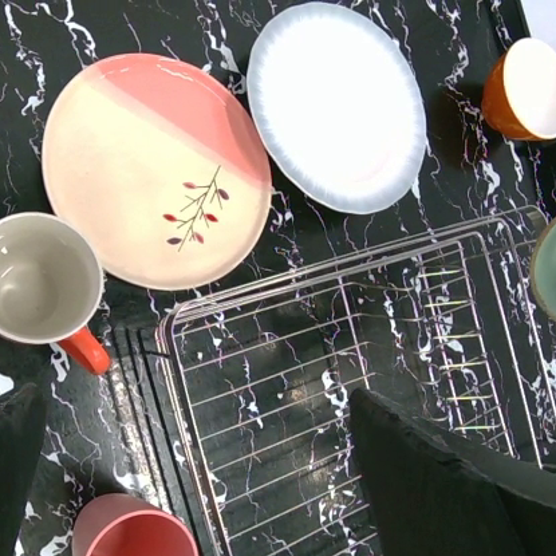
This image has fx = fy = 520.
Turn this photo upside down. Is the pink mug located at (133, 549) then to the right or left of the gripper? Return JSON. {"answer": "right"}
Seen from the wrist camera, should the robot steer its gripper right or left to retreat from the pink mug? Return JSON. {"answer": "right"}
